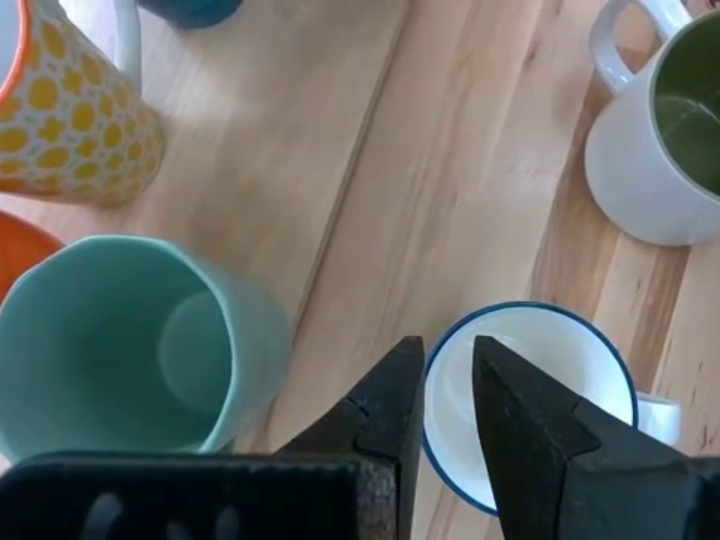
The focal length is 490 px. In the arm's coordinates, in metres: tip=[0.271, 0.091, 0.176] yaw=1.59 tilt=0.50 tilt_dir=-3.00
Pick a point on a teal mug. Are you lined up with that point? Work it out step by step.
Teal mug: at (113, 353)
Going straight down, the gripper lands at: (449, 354)
Error right in the picture ≈ -0.145 m
Error up in the picture ≈ 0.000 m
Picture right, in the arm's axes = (cos(yaw), sin(yaw)) = (cos(1.59), sin(1.59)) = (-0.019, 1.000)
Picture up, in the arm's axes = (-sin(yaw), cos(yaw)) = (-1.000, -0.019)
Move = error right · picture right + error up · picture up = -0.145 · (-0.019, 1.000) + 0.000 · (-1.000, -0.019) = (0.003, -0.145) m
Target = tip + move = (0.271, 0.091) + (0.003, -0.145) = (0.274, -0.054) m
Distance to move = √(0.003² + (-0.145)²) = 0.145 m
Lined up (within 0.02 m)? 0.145 ≥ 0.02, so no
